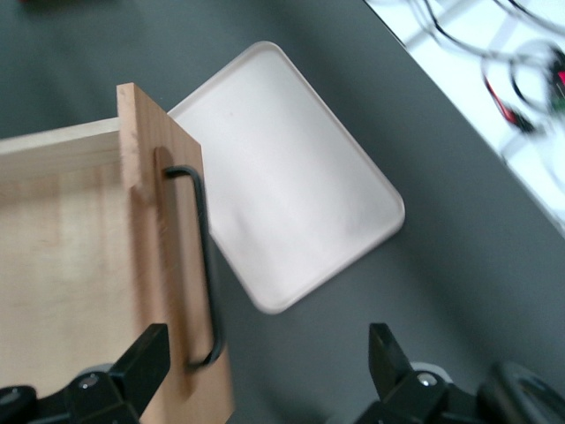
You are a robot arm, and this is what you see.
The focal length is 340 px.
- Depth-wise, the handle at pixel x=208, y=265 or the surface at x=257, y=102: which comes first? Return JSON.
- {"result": "handle at pixel x=208, y=265"}
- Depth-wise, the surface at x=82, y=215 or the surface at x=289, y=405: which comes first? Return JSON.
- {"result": "surface at x=82, y=215"}
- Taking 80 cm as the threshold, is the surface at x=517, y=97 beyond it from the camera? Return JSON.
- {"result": false}
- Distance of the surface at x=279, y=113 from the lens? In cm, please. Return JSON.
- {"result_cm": 56.9}
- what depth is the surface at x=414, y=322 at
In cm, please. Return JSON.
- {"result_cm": 49.7}
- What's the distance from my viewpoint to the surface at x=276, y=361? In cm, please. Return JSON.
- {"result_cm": 52.2}
